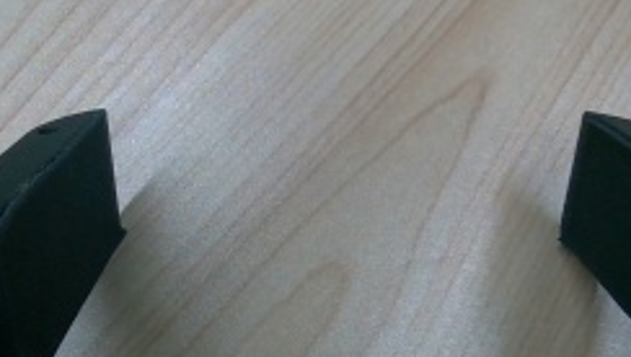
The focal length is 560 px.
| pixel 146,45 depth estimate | 0.115m |
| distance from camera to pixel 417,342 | 0.095m |
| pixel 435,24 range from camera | 0.120m |
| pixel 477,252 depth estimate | 0.101m |
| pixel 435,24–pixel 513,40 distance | 0.017m |
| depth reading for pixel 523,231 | 0.103m |
